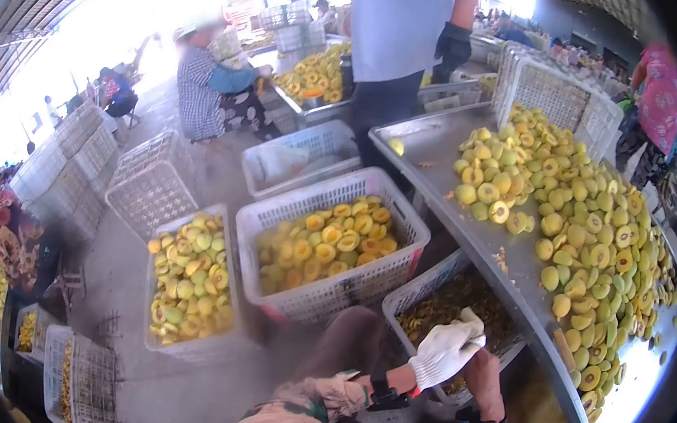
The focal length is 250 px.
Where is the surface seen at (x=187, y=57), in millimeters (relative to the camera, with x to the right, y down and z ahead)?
(-733, -755, 879)

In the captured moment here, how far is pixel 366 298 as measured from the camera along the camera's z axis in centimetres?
79.8

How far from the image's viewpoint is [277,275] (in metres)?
0.74

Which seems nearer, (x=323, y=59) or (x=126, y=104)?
(x=323, y=59)

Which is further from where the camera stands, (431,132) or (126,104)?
(126,104)

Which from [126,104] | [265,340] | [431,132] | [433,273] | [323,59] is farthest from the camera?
[126,104]

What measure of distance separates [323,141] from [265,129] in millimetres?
370

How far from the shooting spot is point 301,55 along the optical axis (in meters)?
2.02

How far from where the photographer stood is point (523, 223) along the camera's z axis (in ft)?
1.62

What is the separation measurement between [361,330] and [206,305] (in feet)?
1.39

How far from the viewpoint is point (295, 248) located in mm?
741

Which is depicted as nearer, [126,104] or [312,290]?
[312,290]

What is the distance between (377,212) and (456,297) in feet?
1.38

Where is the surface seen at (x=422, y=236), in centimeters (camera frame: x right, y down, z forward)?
(23.3, 7.1, 66.1)

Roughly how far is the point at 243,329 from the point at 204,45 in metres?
1.26

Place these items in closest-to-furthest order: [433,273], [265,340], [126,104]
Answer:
[433,273] < [265,340] < [126,104]

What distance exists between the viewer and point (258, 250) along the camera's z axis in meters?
0.81

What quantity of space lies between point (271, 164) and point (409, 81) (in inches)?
26.59

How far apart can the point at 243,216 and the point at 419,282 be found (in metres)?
0.56

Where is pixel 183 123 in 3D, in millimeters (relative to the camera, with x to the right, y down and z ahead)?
(-816, -463, 1075)

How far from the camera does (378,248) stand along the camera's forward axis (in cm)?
73.3

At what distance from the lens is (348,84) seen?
0.94 m

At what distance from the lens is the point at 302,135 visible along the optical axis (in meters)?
1.12
